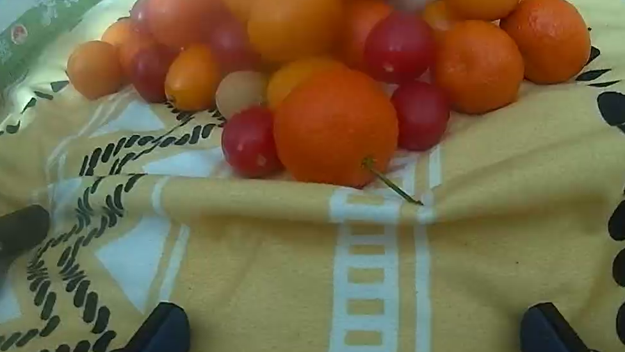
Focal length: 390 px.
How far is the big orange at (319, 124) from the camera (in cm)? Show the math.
Actual size: about 3.9 cm
Edge pixels: (274, 120), (397, 133)
Apparent size = sqrt((397 - 274)^2 + (133 - 120)^2) = 124 px
Distance from the camera = focal length * actual size / apparent size = 390 * 3.9 / 124 = 12.3 cm
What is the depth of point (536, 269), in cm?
9.6
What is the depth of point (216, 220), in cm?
11.2
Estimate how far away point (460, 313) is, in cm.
8.9
